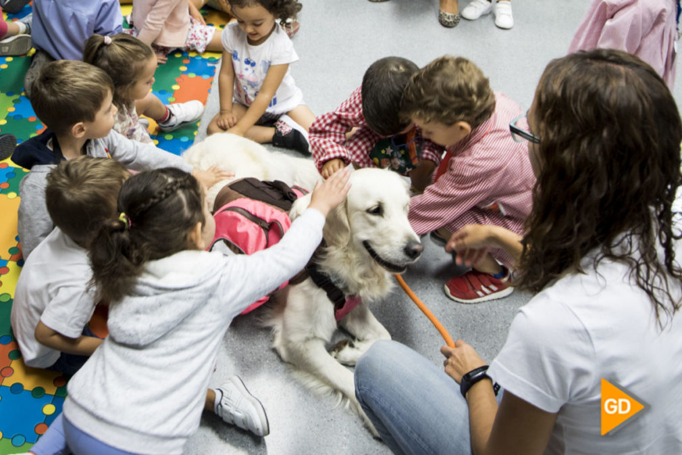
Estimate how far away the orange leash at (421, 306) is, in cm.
168.0
